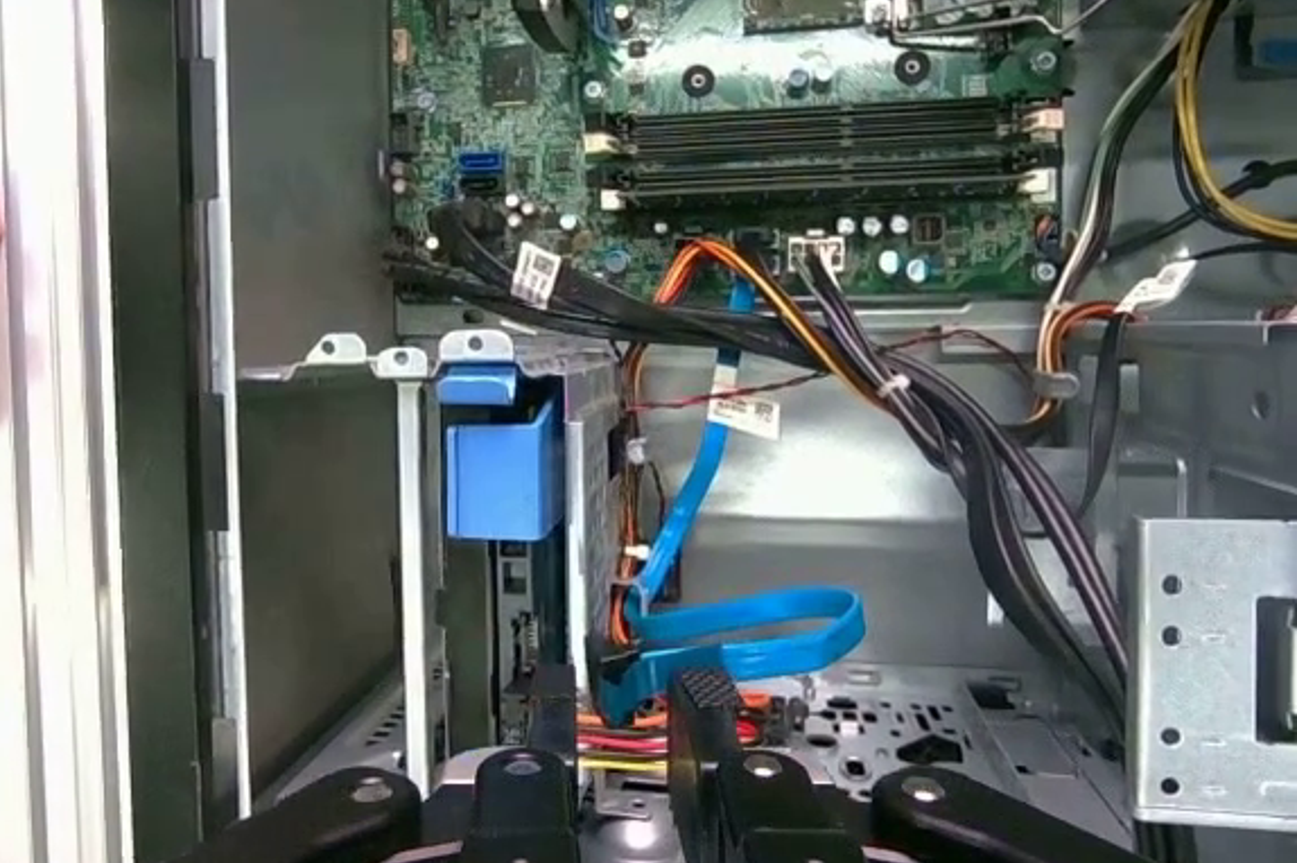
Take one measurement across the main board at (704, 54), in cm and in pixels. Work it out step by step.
Real span ≈ 24.5 cm
Edges: (392, 54), (1065, 54)
Span in the image = 1065 - 392 = 673 px
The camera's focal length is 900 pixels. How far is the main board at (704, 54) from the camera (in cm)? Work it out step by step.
Distance = focal length · real span / span in the image = 900 · 24.5 / 673 = 32.8 cm
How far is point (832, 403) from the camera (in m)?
0.344
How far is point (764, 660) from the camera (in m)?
0.189
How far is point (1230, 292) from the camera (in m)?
0.302
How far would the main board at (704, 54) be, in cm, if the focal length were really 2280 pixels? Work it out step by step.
Distance = focal length · real span / span in the image = 2280 · 24.5 / 673 = 83.0 cm
